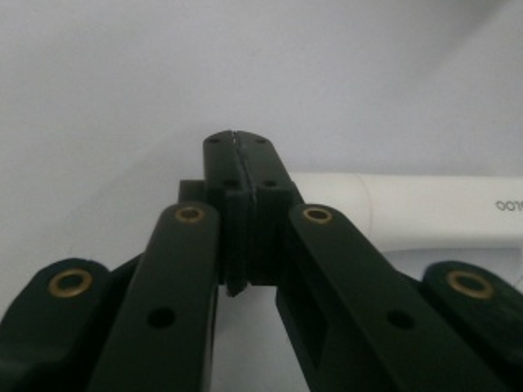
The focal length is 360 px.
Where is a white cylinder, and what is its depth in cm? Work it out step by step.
Location: (437, 206)
Opposite edges: (422, 249), (423, 178)
Span in pixels = sqrt((423 - 422)**2 + (249 - 178)**2) = 71 px
Physical span ~ 2.1 cm
Depth = focal length * physical span / span in pixels = 360 * 2.1 / 71 = 10.6 cm
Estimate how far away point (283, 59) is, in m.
0.13
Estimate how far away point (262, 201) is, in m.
0.08
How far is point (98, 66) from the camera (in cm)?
12.4
